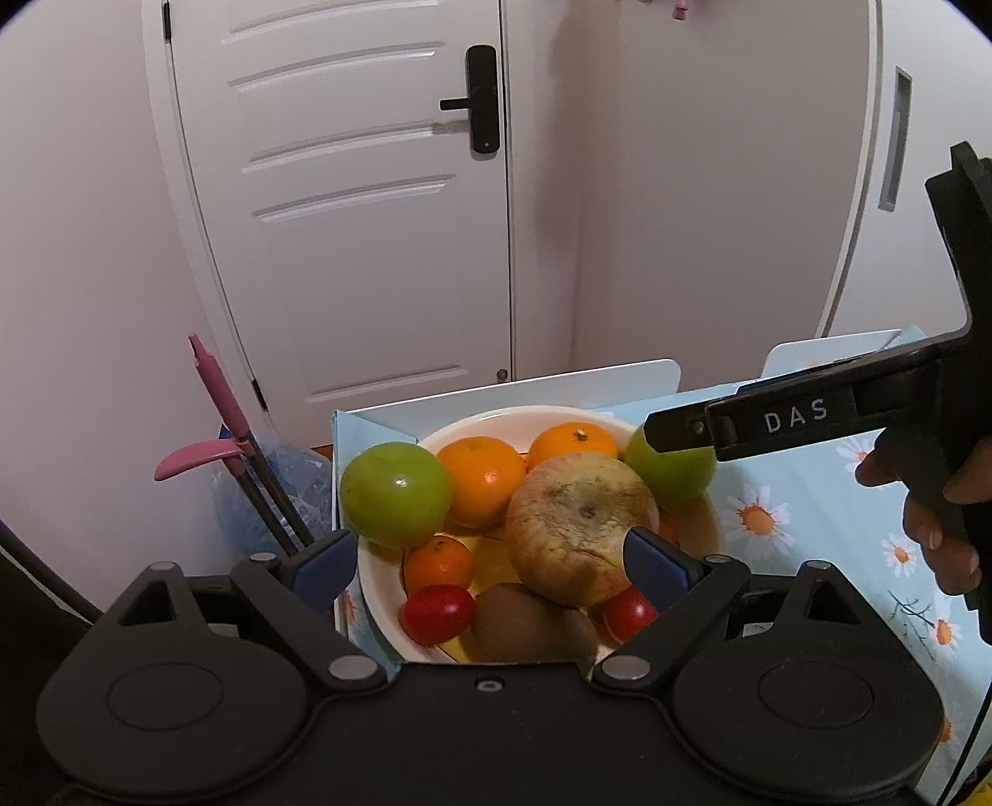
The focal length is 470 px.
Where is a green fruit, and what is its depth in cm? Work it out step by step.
Position in the image: (394, 488)
Edge pixels: (341, 484), (448, 505)
Apparent size = sqrt((448 - 341)**2 + (505 - 484)**2) = 109 px
Real size ~ 5.3 cm
Depth = focal length * real size / apparent size = 470 * 5.3 / 109 = 22.9 cm
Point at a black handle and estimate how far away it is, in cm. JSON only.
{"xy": [480, 57], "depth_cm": 78.2}
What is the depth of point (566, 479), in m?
0.20
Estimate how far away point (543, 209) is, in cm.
108.6
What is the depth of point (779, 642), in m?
0.06
